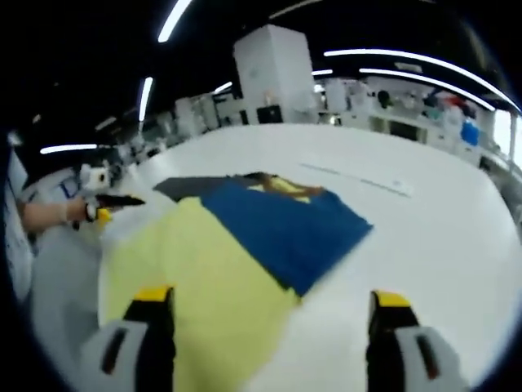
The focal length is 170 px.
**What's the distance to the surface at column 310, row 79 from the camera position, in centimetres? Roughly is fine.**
approx. 248 centimetres

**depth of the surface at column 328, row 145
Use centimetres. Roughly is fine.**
approx. 57 centimetres

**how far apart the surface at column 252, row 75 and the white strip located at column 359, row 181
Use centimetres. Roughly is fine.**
approx. 316 centimetres

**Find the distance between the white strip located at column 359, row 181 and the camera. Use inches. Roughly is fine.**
approx. 13 inches

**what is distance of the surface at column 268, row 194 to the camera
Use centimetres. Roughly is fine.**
approx. 33 centimetres

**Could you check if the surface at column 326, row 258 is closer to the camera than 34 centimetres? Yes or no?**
yes

